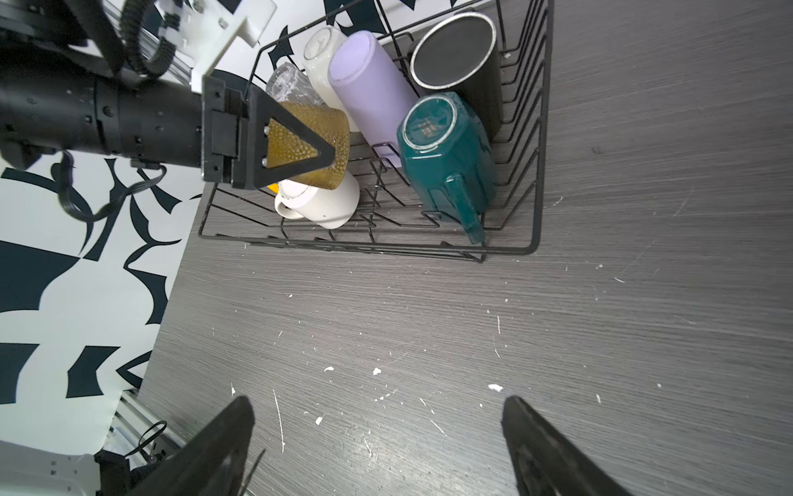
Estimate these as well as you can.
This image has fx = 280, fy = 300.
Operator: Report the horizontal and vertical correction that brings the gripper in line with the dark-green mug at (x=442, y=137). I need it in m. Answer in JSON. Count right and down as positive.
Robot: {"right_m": 0.045, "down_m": -0.065}
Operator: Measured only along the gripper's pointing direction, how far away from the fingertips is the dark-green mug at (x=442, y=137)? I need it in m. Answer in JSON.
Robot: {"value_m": 0.170}
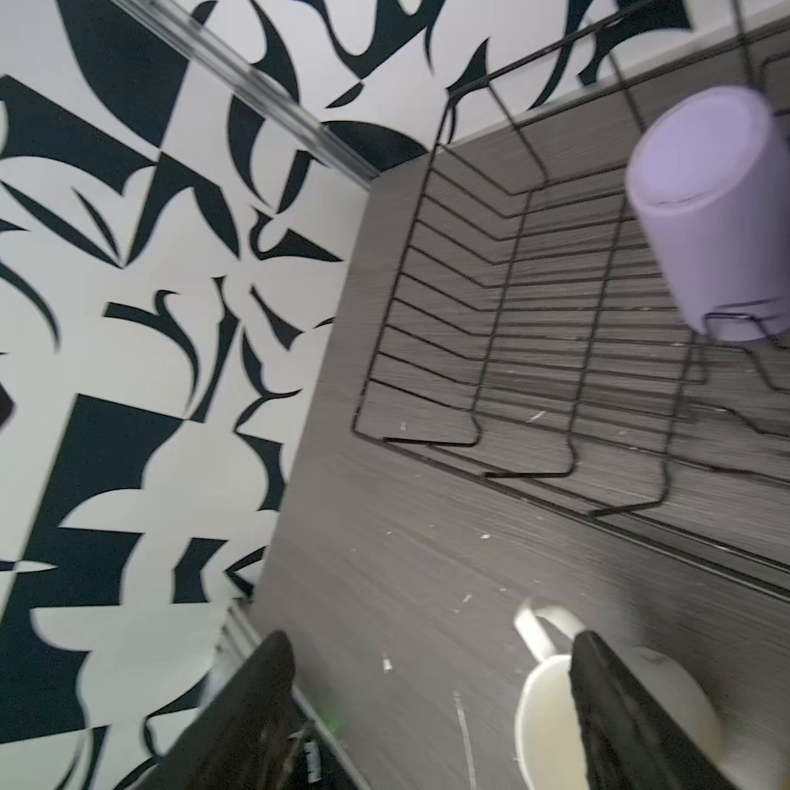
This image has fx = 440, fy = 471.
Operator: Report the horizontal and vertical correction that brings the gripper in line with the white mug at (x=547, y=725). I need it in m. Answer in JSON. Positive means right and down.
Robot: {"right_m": 0.061, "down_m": 0.181}
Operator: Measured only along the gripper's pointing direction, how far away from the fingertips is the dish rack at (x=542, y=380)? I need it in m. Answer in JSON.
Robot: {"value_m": 0.316}
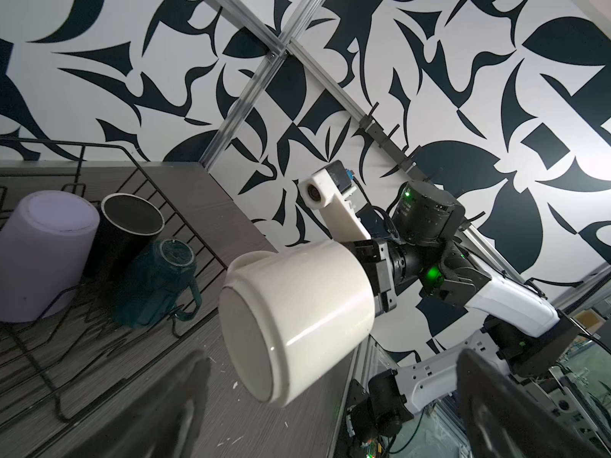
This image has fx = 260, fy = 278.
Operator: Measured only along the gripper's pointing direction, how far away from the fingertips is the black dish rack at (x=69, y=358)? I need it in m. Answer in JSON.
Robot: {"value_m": 0.147}
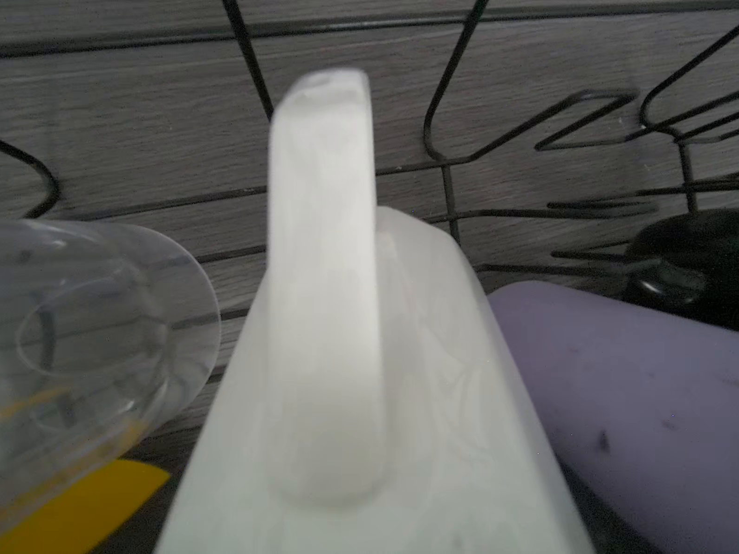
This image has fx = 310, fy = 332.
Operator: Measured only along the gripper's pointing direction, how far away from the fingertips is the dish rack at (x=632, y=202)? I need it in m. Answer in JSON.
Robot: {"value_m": 0.131}
